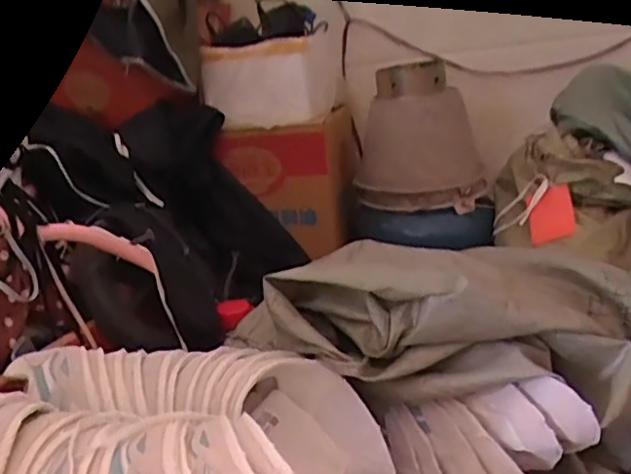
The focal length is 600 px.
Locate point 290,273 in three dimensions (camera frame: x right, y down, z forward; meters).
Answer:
(-0.029, 0.043, 0.701)

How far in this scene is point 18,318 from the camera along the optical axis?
2.510ft

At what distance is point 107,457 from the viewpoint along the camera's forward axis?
508 millimetres

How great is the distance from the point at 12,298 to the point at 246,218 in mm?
514

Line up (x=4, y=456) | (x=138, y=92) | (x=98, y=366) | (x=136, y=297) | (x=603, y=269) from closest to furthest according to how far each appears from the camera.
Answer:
(x=4, y=456) < (x=98, y=366) < (x=136, y=297) < (x=603, y=269) < (x=138, y=92)

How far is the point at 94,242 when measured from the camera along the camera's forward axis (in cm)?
85.4

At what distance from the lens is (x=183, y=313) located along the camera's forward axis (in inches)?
36.75

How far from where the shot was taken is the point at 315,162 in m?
1.11

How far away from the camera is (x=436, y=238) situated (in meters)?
1.21

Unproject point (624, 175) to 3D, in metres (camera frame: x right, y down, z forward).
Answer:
(0.600, -0.120, 1.160)

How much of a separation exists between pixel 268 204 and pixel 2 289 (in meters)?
0.53

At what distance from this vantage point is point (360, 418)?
690 mm

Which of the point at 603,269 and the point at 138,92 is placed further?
the point at 138,92

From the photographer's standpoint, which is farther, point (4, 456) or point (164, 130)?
point (164, 130)

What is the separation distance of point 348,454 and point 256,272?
558mm

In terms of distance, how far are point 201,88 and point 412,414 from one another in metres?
0.68

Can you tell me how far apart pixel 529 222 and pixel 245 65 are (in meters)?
0.61

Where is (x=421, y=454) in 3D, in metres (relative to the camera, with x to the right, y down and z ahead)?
(0.130, 0.266, 0.733)

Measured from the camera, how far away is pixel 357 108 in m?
1.28

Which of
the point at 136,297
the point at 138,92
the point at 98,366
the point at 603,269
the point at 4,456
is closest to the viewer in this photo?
the point at 4,456

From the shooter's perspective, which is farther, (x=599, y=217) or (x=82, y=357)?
(x=599, y=217)

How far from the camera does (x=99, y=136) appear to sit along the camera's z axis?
3.326 ft

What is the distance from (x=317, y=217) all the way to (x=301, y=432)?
52.0cm
